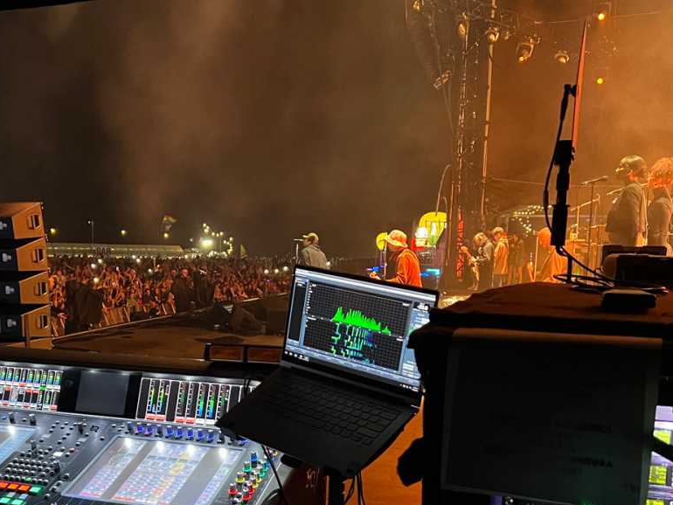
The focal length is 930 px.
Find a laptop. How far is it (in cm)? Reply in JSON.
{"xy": [339, 372], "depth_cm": 198.8}
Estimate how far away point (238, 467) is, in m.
1.971
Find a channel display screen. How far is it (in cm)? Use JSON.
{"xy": [158, 474], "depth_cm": 199.2}
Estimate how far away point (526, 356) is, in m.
1.167
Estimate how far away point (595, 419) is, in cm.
113.7
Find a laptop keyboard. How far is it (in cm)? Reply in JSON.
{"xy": [329, 408], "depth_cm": 190.5}
